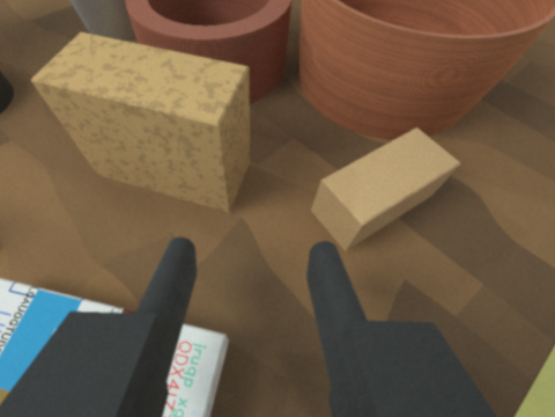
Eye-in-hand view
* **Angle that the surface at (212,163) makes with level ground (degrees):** 90°
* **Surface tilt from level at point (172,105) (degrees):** 2°
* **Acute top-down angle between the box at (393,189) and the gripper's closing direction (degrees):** 34°
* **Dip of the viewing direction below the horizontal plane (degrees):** 59°
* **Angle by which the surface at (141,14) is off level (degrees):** 1°
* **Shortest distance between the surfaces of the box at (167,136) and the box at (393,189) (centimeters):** 4 centimetres
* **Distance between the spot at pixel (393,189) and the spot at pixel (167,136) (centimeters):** 10 centimetres
